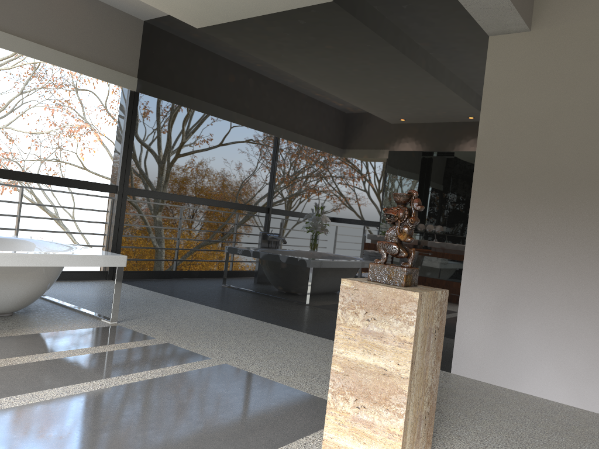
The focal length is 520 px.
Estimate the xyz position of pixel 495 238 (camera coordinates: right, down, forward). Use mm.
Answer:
(1293, 129, 3417)

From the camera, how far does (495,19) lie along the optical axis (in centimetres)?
326

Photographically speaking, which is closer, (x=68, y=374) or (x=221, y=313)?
(x=68, y=374)

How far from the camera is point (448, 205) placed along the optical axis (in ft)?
11.9

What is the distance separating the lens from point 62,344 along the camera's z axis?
10.3 ft

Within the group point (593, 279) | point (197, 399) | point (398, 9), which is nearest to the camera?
point (197, 399)

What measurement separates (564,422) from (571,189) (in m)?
1.35

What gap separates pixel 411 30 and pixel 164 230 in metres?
3.14

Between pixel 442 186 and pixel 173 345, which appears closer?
pixel 173 345

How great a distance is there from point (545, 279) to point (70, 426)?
8.97 feet

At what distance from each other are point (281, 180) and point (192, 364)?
1.99 metres

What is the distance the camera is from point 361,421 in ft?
6.31

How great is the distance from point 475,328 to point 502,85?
5.37 feet

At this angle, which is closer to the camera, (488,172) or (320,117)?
(488,172)

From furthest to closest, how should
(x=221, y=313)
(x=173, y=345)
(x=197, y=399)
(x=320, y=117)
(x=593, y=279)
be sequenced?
(x=221, y=313), (x=320, y=117), (x=173, y=345), (x=593, y=279), (x=197, y=399)

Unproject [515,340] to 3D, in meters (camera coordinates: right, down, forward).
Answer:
(1.37, 0.77, 3.30)

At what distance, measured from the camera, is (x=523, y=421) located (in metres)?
2.71

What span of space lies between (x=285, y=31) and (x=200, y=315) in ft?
8.64

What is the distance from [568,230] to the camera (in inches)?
124

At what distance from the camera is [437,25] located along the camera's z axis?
3780mm

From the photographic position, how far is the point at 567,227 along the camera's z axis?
317cm

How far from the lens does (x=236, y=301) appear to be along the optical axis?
4760 millimetres

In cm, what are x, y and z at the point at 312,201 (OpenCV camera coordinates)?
(11, -14, 433)
